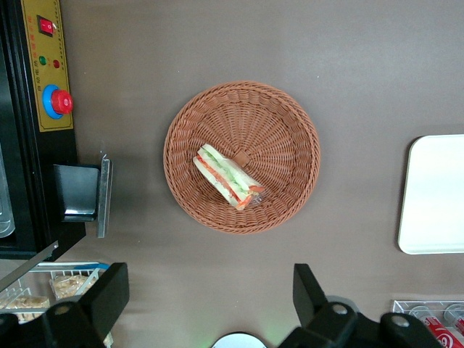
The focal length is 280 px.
Specify the displacement of the fingertips to the basket at (290, 122), resolved along the gripper's left-right, up-down and forward-back axes. In inches, please. Round it.
Answer:
I'd say 5 inches to the right, 4 inches up and 16 inches forward.
The sandwich at (230, 177) — how far ahead of the fingertips along the approach axis (inches)? Round it.
Answer:
Still 13 inches.
